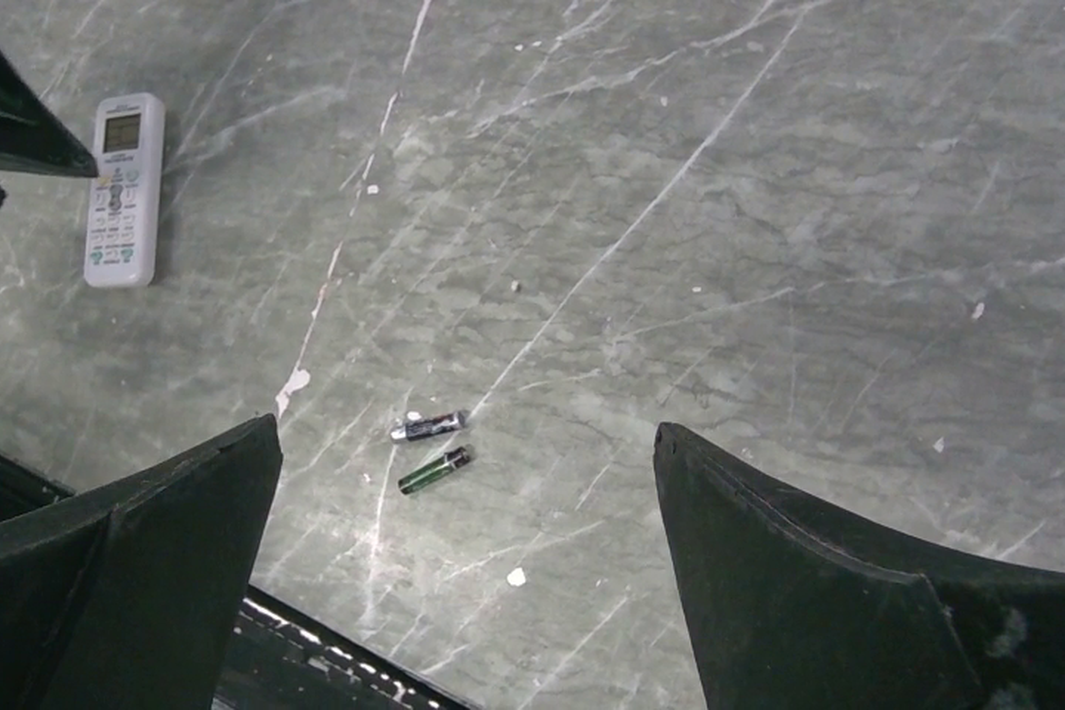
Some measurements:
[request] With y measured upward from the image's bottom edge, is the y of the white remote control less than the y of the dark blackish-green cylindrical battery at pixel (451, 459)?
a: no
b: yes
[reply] a: no
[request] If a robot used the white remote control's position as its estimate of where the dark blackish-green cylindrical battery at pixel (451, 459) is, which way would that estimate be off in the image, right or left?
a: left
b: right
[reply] a: left
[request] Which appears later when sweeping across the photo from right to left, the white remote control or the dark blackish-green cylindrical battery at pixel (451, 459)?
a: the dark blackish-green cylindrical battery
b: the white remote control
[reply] b: the white remote control
